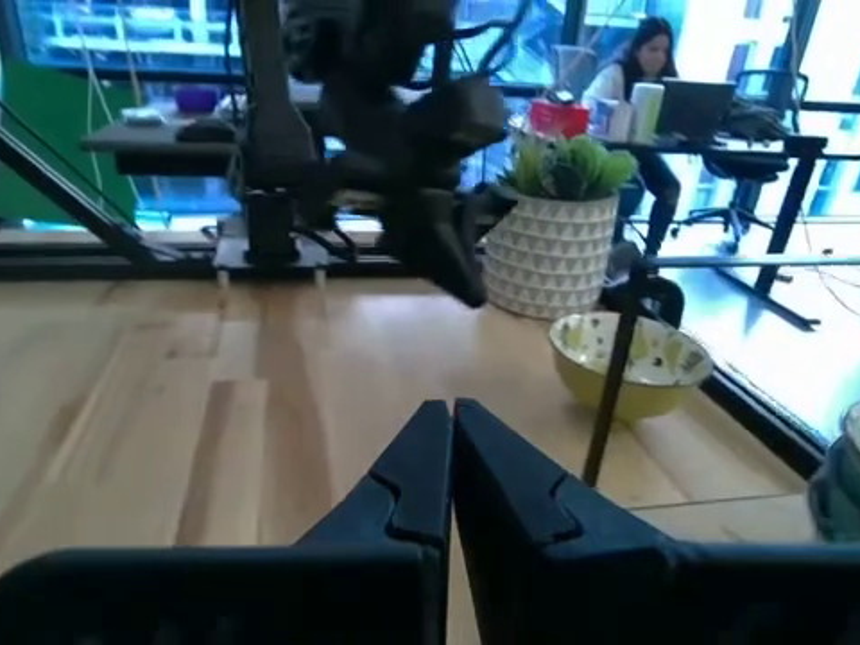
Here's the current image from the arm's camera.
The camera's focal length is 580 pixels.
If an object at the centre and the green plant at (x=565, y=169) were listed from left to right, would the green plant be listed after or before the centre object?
after
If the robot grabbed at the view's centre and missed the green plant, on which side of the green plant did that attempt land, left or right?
left
